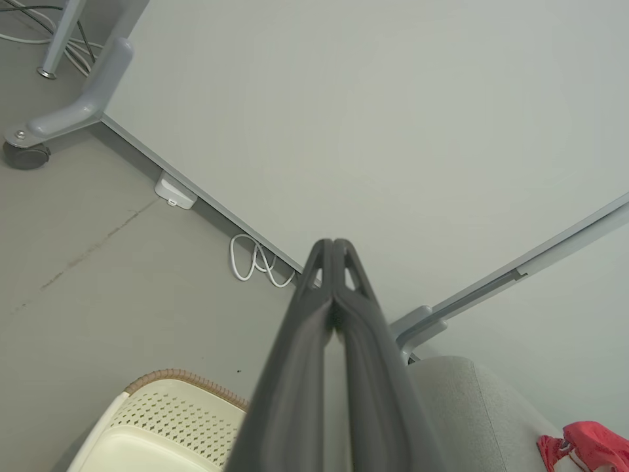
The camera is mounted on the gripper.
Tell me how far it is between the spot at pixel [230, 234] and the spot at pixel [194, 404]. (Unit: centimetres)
49.7 cm

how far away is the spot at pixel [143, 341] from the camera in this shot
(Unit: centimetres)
56.9 cm

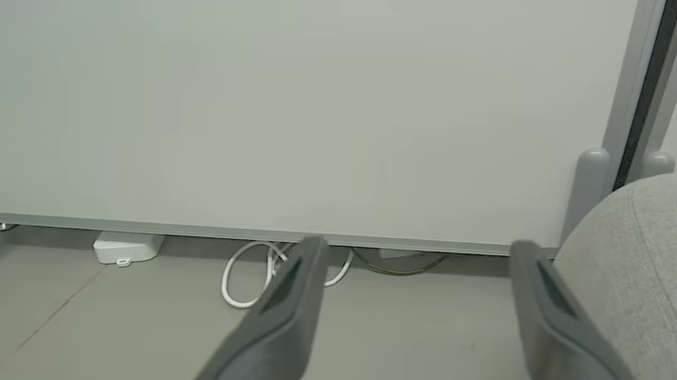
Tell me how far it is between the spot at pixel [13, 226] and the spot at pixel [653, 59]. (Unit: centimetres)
108.6 cm

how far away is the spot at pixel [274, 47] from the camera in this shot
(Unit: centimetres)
58.9 cm

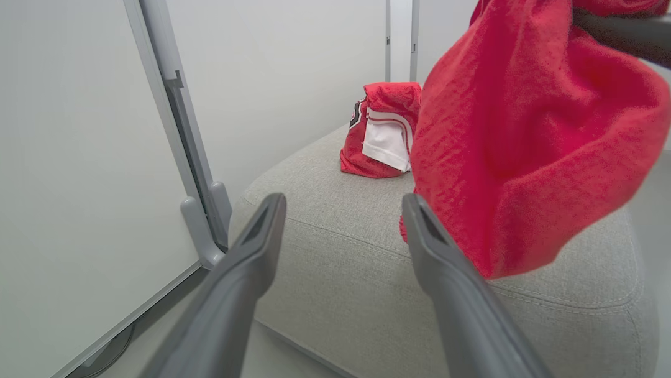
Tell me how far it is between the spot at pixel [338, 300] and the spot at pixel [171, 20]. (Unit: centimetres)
59.0 cm

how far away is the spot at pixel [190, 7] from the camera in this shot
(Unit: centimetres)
59.9 cm

